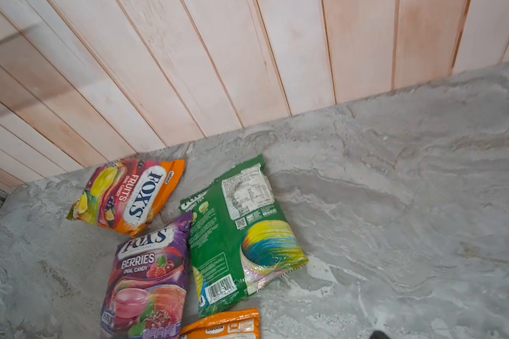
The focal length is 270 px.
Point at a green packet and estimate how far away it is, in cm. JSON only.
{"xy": [245, 248], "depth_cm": 30.4}
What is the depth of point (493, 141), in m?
0.283
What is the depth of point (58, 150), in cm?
51.7
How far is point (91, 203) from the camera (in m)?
0.408
